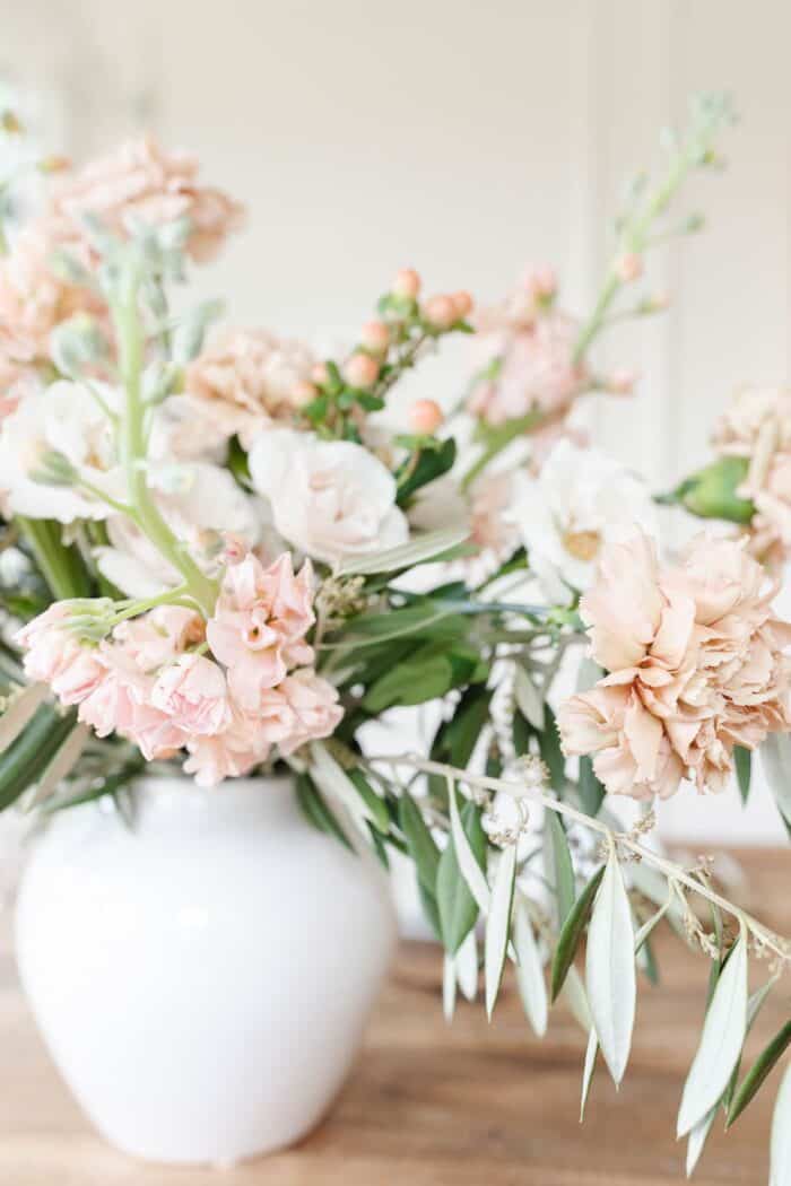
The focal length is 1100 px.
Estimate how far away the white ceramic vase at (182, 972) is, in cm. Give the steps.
Opposite edges: (189, 780), (189, 1164)
Real size ≈ 21.5 cm
Size in pixels = 1164 − 780 = 384 px
Distance from the camera = focal length × real size / size in pixels = 1100 × 21.5 / 384 = 61.6 cm
